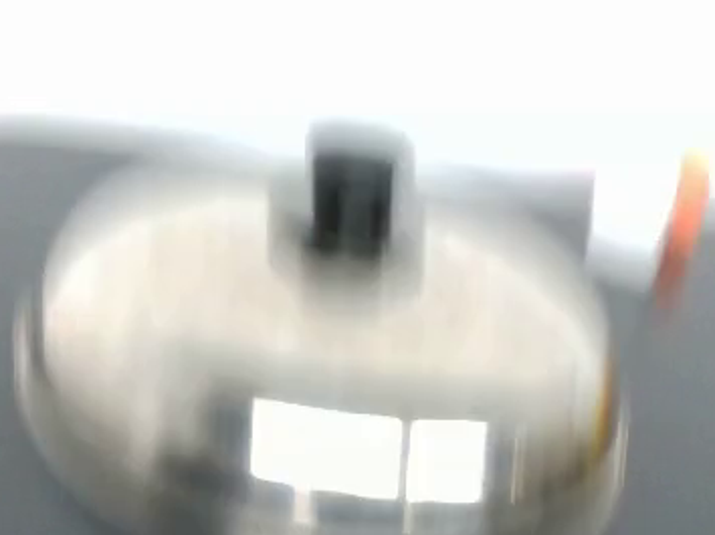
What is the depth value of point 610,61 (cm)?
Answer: ~64.7 centimeters
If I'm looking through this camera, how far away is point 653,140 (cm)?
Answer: ~66.5 centimeters
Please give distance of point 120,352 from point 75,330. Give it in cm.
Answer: ~2.4 centimeters
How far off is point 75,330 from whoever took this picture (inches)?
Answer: ~16.9 inches
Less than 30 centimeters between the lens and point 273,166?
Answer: nope
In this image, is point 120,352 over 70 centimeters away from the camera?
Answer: nope
